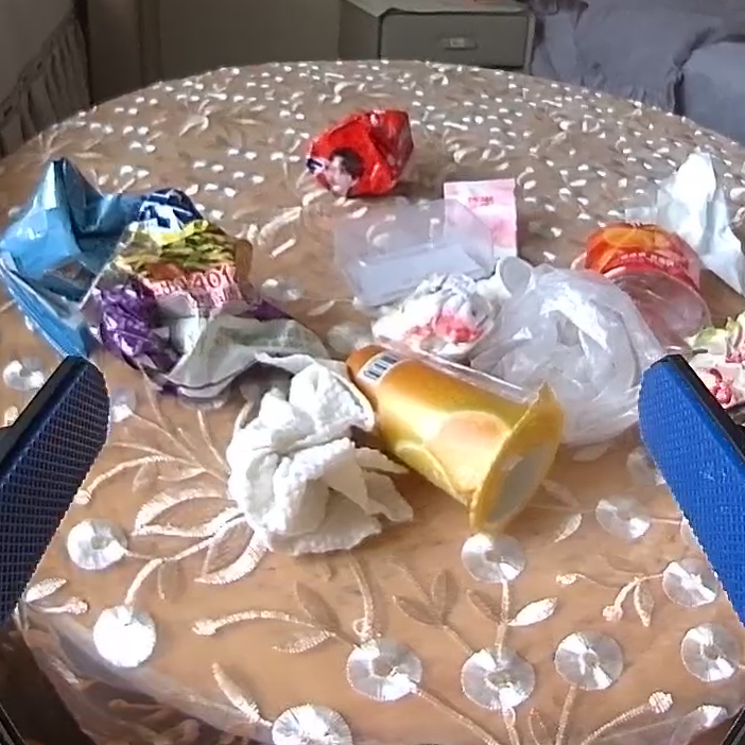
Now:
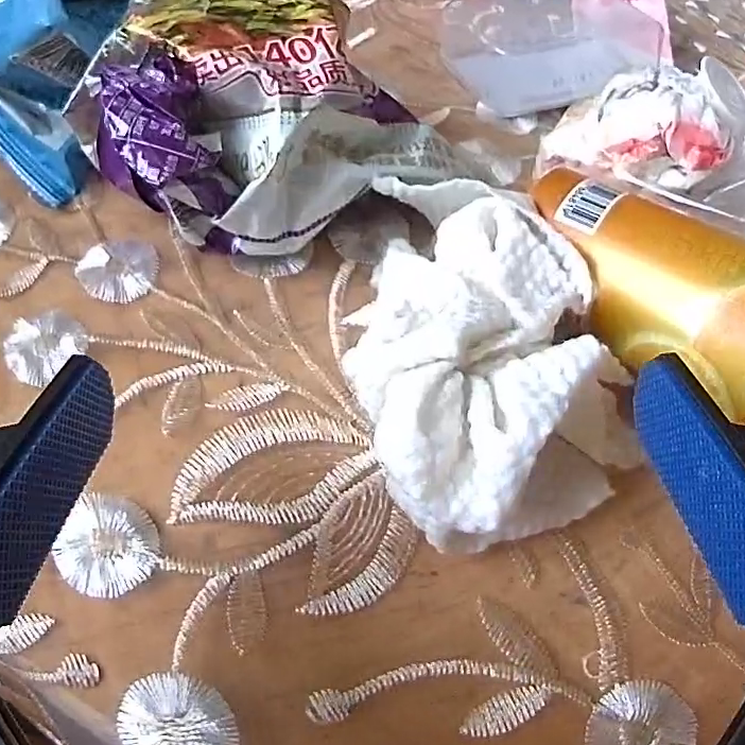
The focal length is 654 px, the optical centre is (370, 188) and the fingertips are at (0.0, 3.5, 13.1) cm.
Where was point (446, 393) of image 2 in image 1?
[265, 464]
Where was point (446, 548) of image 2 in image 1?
[275, 552]
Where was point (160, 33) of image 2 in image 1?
[134, 268]
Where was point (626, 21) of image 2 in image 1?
[483, 223]
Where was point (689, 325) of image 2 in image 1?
[426, 436]
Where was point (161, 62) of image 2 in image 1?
[134, 286]
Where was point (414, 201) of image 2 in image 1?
[280, 366]
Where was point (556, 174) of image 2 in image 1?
[367, 349]
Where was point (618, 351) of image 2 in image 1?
[390, 452]
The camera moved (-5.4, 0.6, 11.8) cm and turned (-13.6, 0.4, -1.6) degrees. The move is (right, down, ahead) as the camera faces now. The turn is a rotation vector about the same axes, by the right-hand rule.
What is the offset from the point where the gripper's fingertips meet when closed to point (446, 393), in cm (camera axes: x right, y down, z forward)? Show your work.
Same point in image 1: (265, 464)
Lens distortion: too large to triangulate
Depth ≈ 11.0 cm
Right of the camera ≈ 1.3 cm
Down from the camera ≈ 3.6 cm
Offset = (right, down, depth) - fingertips = (1.3, 3.6, 11.0) - (0.0, 3.5, 13.1) = (1.3, 0.1, -2.1) cm
If I closed now, would that point be between the fingertips? yes
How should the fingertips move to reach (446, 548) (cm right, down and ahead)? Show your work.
Same point in image 1: (275, 552)
Lens distortion: too large to triangulate
Depth ≈ 11.5 cm
Right of the camera ≈ 1.5 cm
Down from the camera ≈ 7.1 cm
Offset = (right, down, depth) - fingertips = (1.5, 7.1, 11.5) - (0.0, 3.5, 13.1) = (1.5, 3.6, -1.6) cm
If I closed now, would that point be between the fingertips? no
